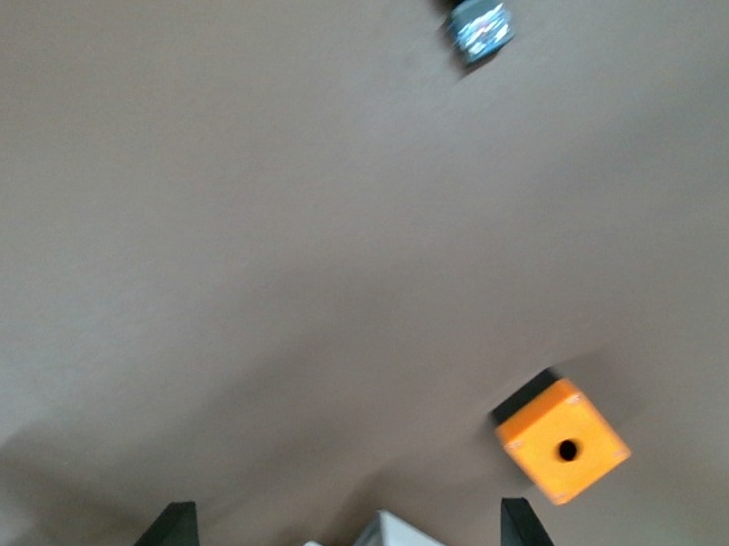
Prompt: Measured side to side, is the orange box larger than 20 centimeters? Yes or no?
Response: no

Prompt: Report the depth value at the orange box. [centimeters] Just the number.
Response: 41.8

